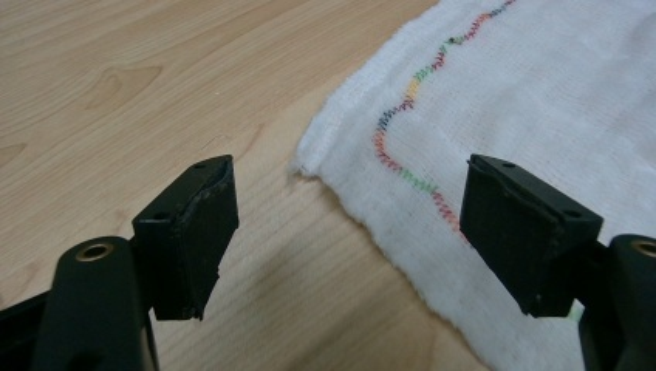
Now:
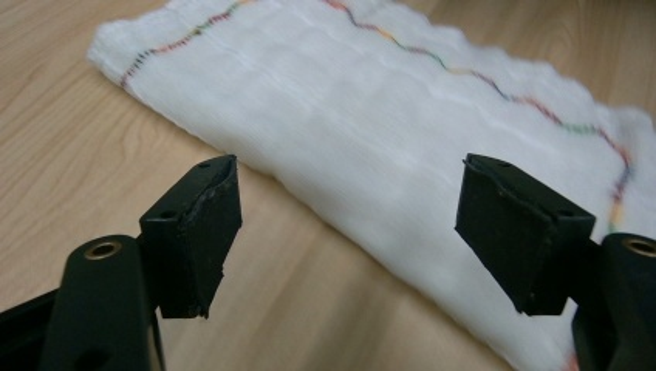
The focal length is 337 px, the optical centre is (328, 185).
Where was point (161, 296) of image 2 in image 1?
on the gripper
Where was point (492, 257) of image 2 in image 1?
on the gripper
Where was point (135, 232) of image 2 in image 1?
hidden
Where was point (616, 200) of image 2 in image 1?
out of view
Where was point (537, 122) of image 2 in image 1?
out of view
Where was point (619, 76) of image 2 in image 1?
out of view
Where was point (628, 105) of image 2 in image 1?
out of view
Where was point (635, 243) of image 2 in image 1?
on the gripper
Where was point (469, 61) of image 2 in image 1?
out of view
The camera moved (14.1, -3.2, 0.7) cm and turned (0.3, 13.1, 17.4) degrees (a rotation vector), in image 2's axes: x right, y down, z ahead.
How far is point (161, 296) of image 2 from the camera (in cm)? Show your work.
In image 1: it moves with the camera, so can't triangulate
Depth ≈ 7.2 cm
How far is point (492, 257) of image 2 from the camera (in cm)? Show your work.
In image 1: it moves with the camera, so can't triangulate
Depth ≈ 8.4 cm
